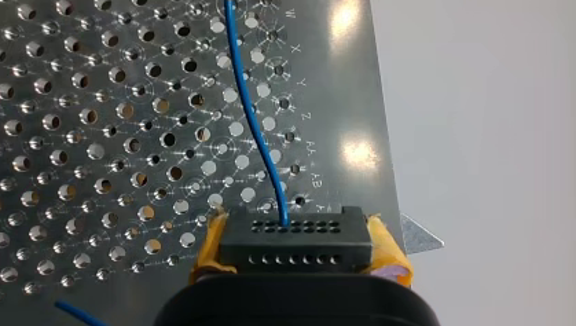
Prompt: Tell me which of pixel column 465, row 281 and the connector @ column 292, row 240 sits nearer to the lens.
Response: The connector @ column 292, row 240

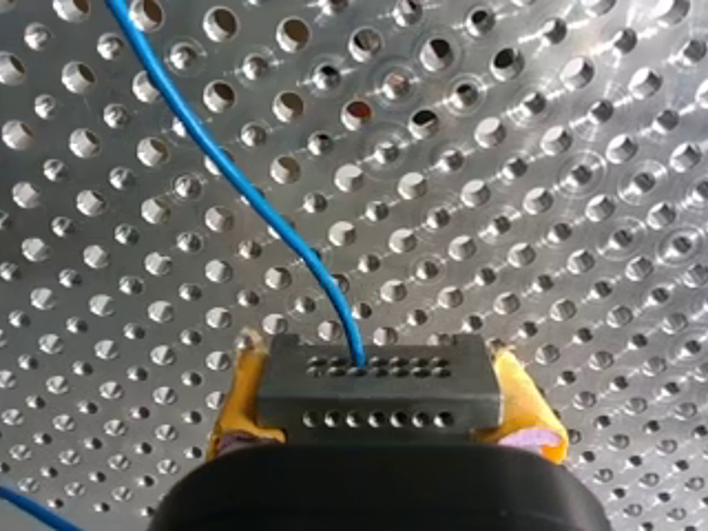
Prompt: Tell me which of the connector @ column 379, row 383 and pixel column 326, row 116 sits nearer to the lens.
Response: The connector @ column 379, row 383

